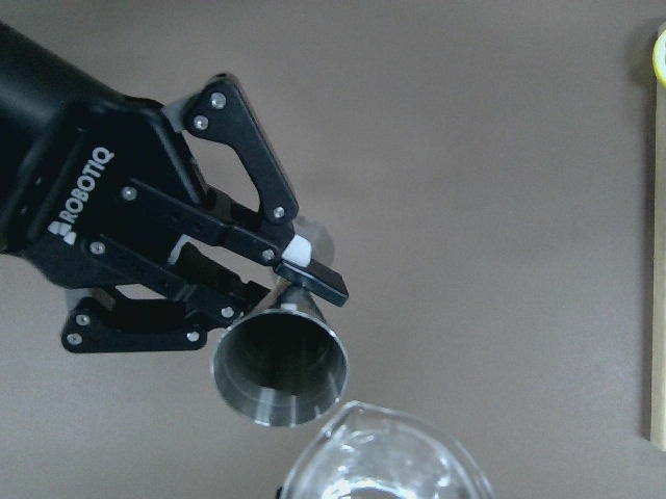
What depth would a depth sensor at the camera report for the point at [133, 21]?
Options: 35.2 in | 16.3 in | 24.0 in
16.3 in

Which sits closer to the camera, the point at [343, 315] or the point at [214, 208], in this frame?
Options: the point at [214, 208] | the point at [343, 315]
the point at [214, 208]

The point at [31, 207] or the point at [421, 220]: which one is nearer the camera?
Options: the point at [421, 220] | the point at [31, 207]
the point at [31, 207]

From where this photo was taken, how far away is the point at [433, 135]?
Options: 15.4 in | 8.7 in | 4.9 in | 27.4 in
15.4 in

